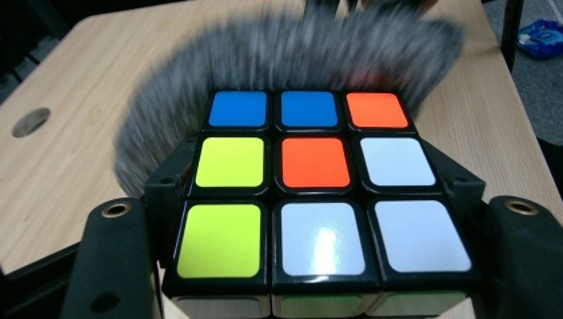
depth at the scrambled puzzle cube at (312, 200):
7.0 cm
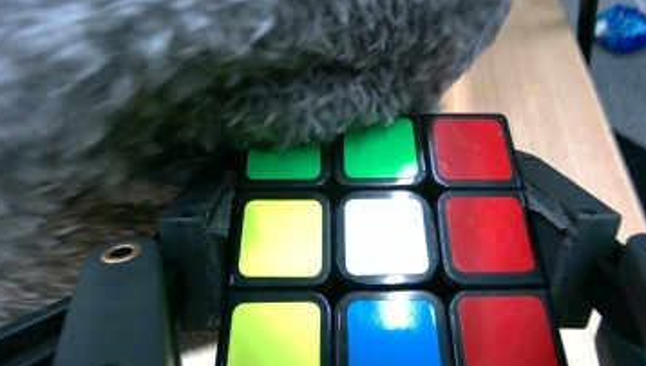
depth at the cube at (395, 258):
7.8 cm
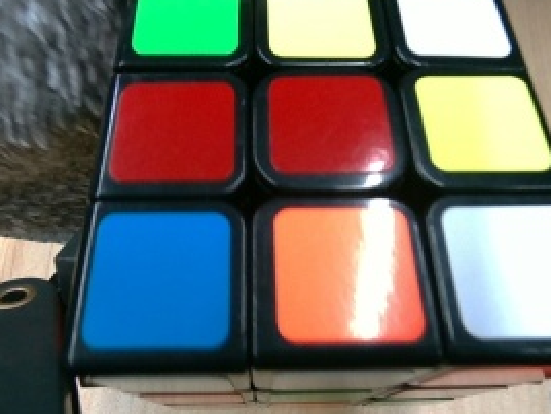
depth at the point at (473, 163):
6.6 cm
